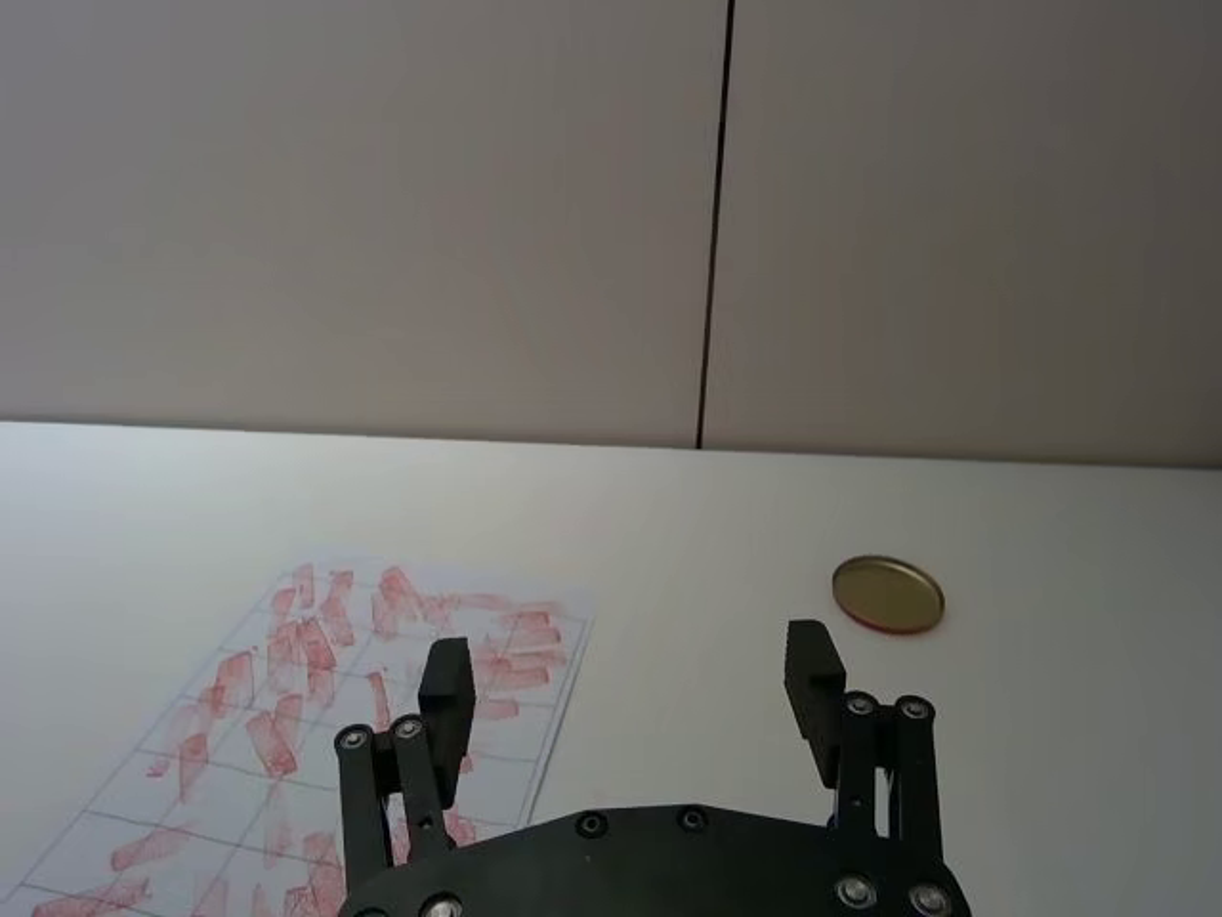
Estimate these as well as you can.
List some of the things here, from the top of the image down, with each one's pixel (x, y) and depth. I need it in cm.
gold jar lid: [888, 595], 44.7 cm
white paper sheet: [228, 805], 33.7 cm

